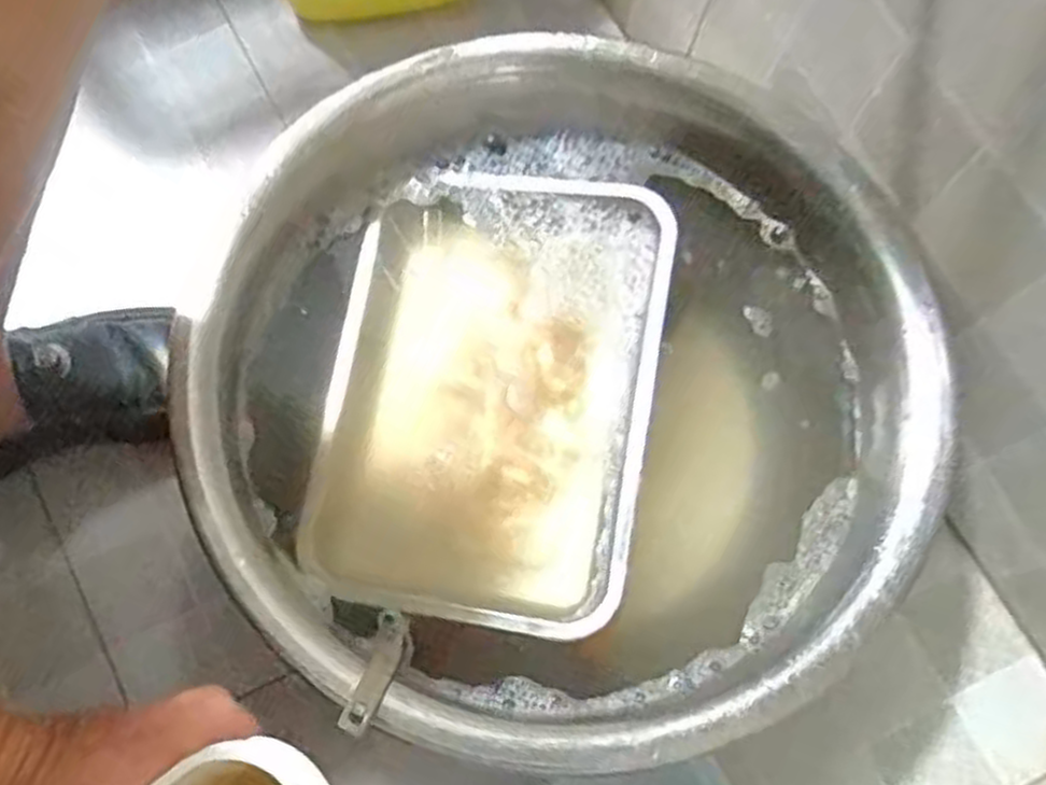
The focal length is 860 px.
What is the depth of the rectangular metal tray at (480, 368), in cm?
58.9
